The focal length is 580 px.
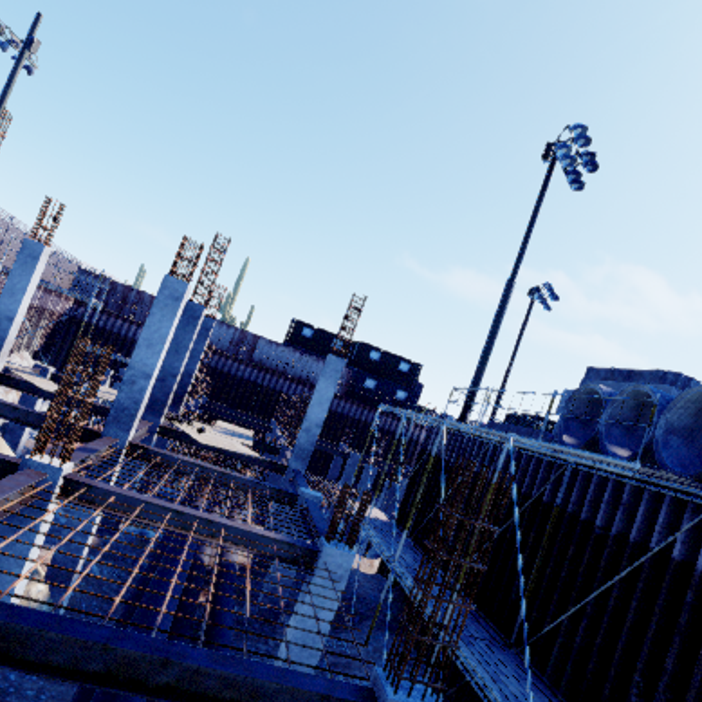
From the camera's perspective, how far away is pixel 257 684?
530cm

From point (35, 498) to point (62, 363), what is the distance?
3638 centimetres

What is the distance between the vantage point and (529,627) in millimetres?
10732

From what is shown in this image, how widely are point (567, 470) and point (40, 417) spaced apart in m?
12.2

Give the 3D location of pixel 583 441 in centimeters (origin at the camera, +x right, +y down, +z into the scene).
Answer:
(569, 222, 1340)

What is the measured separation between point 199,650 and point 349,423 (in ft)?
131

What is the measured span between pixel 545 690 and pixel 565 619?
123 cm

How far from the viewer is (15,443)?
76.7 feet

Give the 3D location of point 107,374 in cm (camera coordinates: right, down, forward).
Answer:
(-1329, 146, 3350)

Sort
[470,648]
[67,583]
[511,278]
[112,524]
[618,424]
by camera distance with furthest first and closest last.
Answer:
[511,278], [112,524], [67,583], [618,424], [470,648]

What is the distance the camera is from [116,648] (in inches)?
202

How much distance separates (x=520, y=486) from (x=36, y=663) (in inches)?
420

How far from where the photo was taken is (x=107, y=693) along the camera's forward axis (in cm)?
773

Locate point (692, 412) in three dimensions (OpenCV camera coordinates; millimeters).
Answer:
(6308, 1150, 10018)

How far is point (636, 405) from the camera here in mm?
11727

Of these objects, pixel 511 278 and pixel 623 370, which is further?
pixel 511 278

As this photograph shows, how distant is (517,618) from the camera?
36.9 feet

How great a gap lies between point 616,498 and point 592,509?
62 centimetres

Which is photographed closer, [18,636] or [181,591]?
[18,636]

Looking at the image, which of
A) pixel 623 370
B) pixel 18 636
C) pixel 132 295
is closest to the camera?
pixel 18 636

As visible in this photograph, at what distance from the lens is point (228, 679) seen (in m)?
5.27

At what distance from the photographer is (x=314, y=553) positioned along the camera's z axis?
34.1 feet

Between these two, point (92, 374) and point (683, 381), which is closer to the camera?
point (92, 374)
